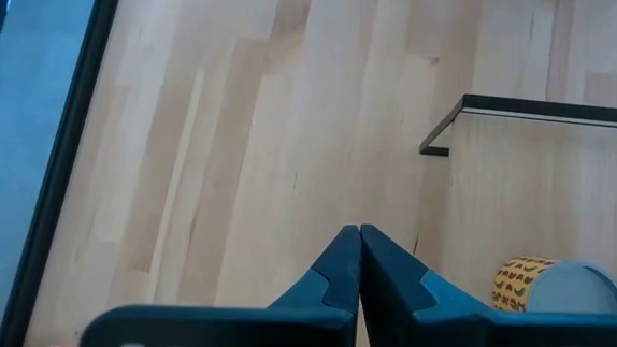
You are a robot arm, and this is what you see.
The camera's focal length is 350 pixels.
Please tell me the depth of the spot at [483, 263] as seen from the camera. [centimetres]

27.8cm.

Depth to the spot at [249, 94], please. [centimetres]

48.6cm.

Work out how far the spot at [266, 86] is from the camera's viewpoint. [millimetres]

485mm.

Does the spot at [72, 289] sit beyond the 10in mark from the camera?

Yes.

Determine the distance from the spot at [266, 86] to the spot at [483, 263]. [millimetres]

348mm.

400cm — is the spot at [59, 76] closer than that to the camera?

Yes.

